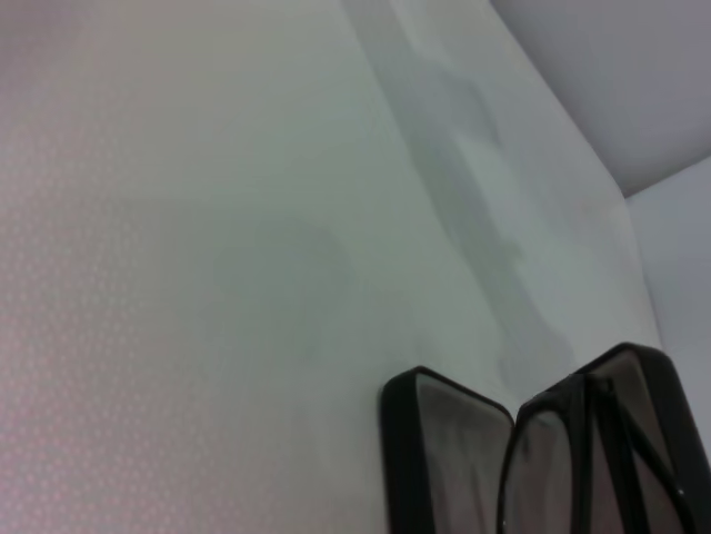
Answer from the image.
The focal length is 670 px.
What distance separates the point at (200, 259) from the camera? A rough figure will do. roughly 20 cm
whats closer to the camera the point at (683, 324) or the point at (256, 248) the point at (256, 248)
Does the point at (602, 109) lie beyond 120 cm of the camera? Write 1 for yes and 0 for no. 0
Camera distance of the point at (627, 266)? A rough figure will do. roughly 54 cm
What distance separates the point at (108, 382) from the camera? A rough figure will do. roughly 16 cm
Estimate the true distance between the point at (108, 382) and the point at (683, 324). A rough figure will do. roughly 47 cm
